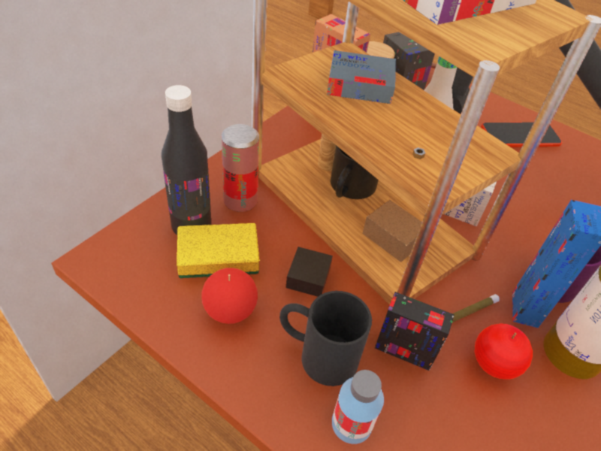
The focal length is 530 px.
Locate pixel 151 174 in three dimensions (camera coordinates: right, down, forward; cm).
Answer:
(-38.4, -13.1, 137.3)

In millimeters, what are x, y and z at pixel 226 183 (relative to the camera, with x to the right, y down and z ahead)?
(-110, -62, 792)

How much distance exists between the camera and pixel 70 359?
4.900 feet

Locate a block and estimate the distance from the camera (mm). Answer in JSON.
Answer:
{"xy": [309, 271], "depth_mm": 728}

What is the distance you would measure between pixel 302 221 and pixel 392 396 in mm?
301

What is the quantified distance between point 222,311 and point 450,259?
1.121 ft

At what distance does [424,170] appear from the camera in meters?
0.631

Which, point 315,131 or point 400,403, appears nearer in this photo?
point 400,403

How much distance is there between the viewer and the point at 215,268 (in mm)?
728

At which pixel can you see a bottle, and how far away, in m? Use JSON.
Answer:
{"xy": [357, 407], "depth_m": 0.546}

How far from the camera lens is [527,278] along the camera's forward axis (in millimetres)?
716

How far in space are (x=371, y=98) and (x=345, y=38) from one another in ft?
0.515

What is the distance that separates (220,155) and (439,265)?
1.346 ft

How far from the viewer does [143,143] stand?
1291 mm

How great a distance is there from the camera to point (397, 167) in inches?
24.80

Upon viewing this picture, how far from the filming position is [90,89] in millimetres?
1086

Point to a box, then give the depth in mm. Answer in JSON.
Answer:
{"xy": [362, 77], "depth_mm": 708}

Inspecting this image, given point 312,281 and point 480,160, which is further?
point 312,281

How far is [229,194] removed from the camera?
31.62 inches

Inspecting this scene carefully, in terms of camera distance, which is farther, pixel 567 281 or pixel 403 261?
pixel 403 261
